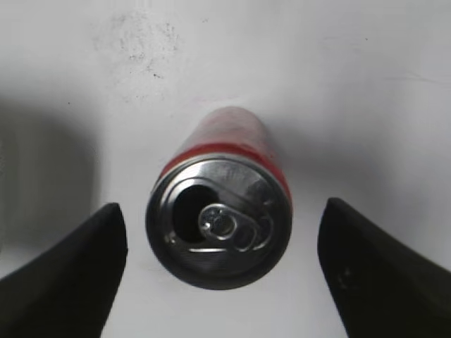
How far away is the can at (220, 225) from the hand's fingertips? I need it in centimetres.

~0.6 centimeters.

